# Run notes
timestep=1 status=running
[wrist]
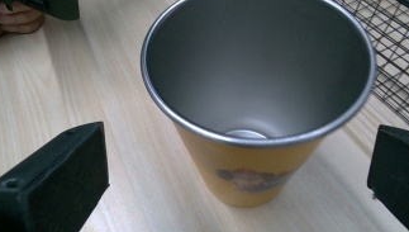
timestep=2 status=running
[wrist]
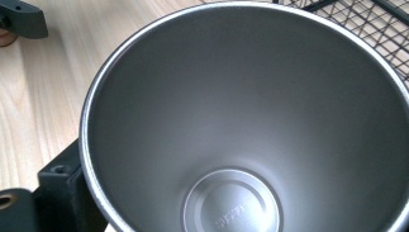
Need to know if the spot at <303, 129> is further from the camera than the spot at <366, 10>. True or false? false
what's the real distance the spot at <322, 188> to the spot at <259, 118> Between the spot at <322, 188> and the spot at <259, 118>, the distance is 1.4 in.
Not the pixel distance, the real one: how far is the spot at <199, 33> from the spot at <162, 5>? The segment joining the spot at <199, 33> and the spot at <162, 5> has a length of 9.0 in.
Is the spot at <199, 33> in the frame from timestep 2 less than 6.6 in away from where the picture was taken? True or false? true
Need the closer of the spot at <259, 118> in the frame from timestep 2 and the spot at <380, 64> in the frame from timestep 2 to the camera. Of the spot at <259, 118> in the frame from timestep 2 and the spot at <380, 64> in the frame from timestep 2, the camera is closer to the spot at <380, 64> in the frame from timestep 2.
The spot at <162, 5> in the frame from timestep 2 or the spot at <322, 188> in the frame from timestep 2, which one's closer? Of the spot at <322, 188> in the frame from timestep 2 and the spot at <162, 5> in the frame from timestep 2, the camera is closer to the spot at <322, 188> in the frame from timestep 2.
